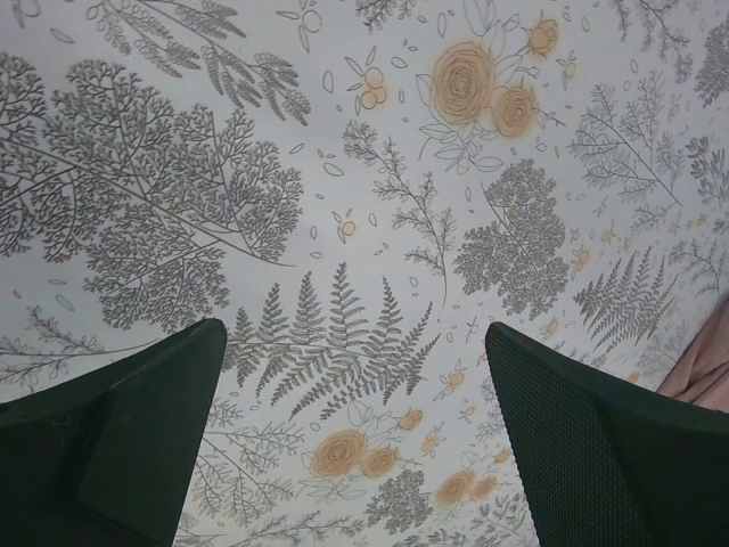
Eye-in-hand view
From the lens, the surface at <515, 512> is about 46.4 cm away.
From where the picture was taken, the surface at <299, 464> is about 28.4 cm away.
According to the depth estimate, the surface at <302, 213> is 21.4 cm from the camera.
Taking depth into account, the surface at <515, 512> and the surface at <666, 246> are 30.2 cm apart.
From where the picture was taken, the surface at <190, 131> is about 17.7 cm away.
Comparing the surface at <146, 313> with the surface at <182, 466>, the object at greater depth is the surface at <146, 313>.
